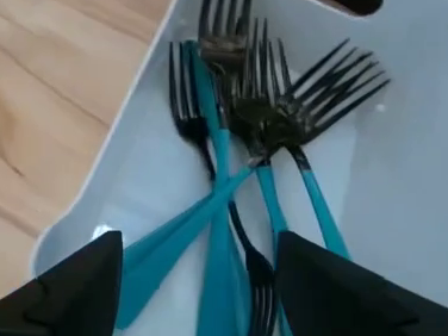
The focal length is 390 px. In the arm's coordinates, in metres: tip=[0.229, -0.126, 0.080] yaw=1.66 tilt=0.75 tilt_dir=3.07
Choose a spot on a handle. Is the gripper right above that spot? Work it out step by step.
Handle: at (142, 277)
Spot straight below the gripper: (164, 282)
Offset right in the picture ≈ -0.011 m
Offset up in the picture ≈ 0.002 m
Picture right, in the arm's axes = (cos(yaw), sin(yaw)) = (cos(1.66), sin(1.66)) = (-0.089, 0.996)
Picture up, in the arm's axes = (-sin(yaw), cos(yaw)) = (-0.996, -0.089)
Move = offset right × picture right + offset up × picture up = -0.011 × (-0.089, 0.996) + 0.002 × (-0.996, -0.089) = (-0.001, -0.011) m
Target = tip + move = (0.229, -0.126) + (-0.001, -0.011) = (0.228, -0.137) m
Length of the move = √((-0.001)² + (-0.011)²) = 0.011 m
Lined up (within 0.02 m)? 0.011 < 0.02, so yes
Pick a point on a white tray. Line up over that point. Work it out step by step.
White tray: at (396, 156)
Spot straight below the gripper: (164, 282)
Offset right in the picture ≈ 0.112 m
Offset up in the picture ≈ 0.058 m
Picture right, in the arm's axes = (cos(yaw), sin(yaw)) = (cos(1.66), sin(1.66)) = (-0.089, 0.996)
Picture up, in the arm's axes = (-sin(yaw), cos(yaw)) = (-0.996, -0.089)
Move = offset right × picture right + offset up × picture up = 0.112 × (-0.089, 0.996) + 0.058 × (-0.996, -0.089) = (-0.068, 0.106) m
Target = tip + move = (0.229, -0.126) + (-0.068, 0.106) = (0.161, -0.020) m
Length of the move = √((-0.068)² + 0.106²) = 0.126 m
Lined up already (within 0.02 m)? 0.126 ≥ 0.02, so no
